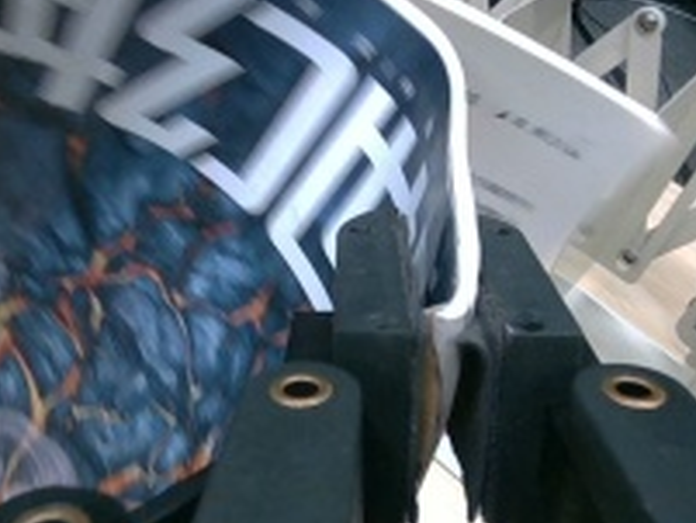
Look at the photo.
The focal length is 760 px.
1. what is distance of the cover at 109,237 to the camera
It's roughly 17.3 cm from the lens.
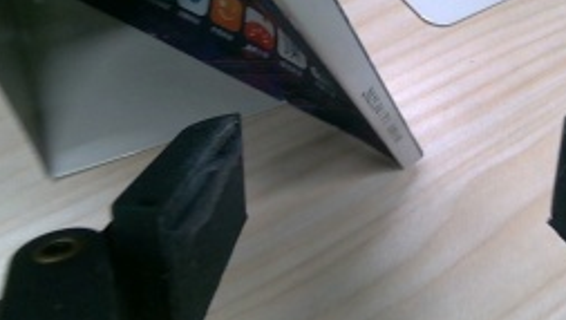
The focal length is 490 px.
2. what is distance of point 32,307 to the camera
It's roughly 6.1 cm from the lens.
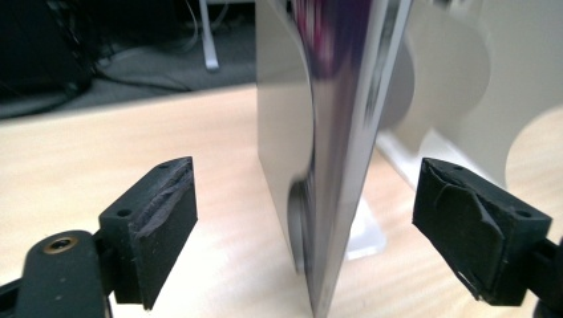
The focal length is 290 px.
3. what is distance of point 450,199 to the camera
It's roughly 8.2 cm from the lens.
